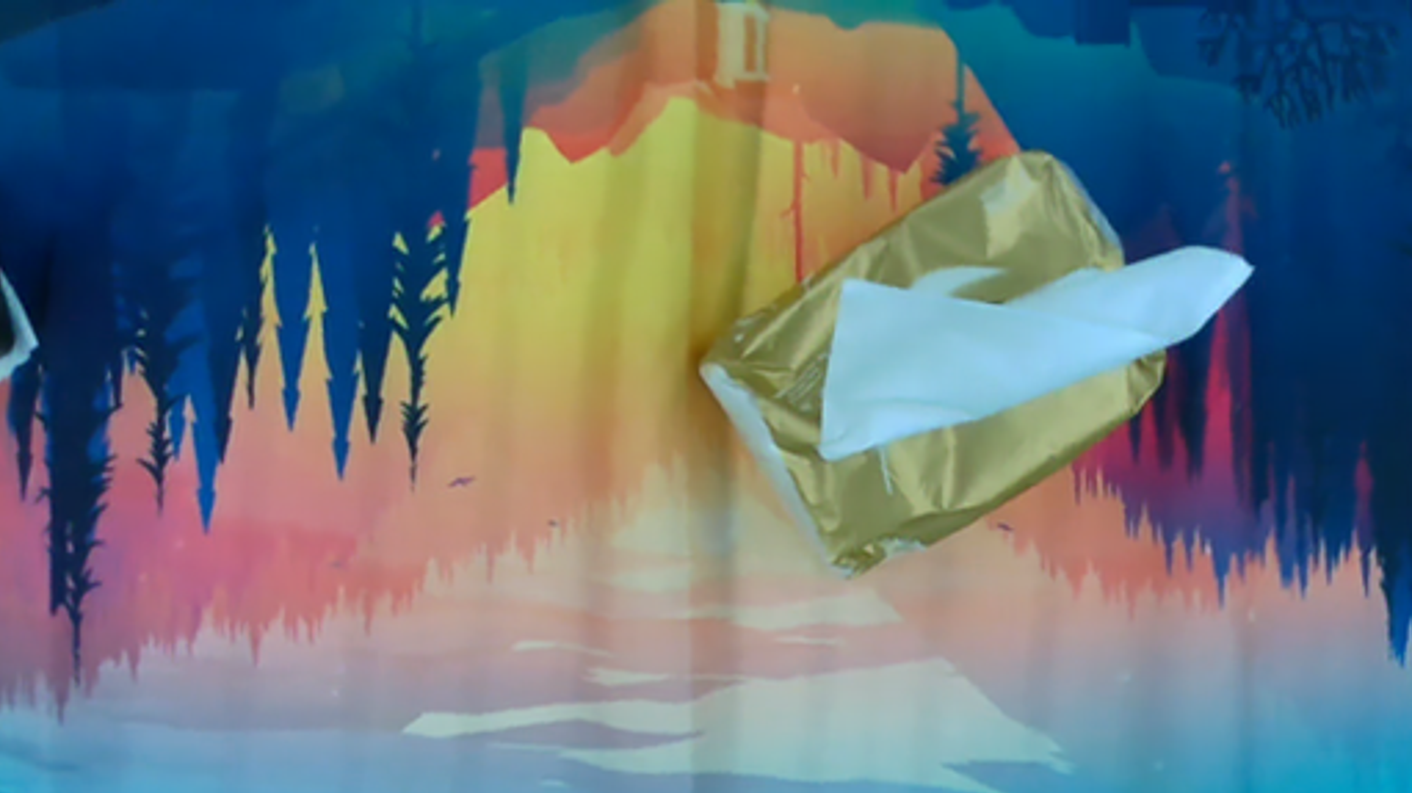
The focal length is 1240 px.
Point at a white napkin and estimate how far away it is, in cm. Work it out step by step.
Location: (938, 360)
Edge pixels: (826, 374), (1238, 258)
Apparent size = √((1238 − 826)² + (374 − 258)²) = 428 px
Real size ≈ 12.3 cm
Depth = focal length × real size ÷ apparent size = 1240 × 12.3 ÷ 428 = 35.6 cm
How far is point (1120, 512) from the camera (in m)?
0.449
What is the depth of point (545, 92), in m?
0.432
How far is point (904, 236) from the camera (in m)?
0.397
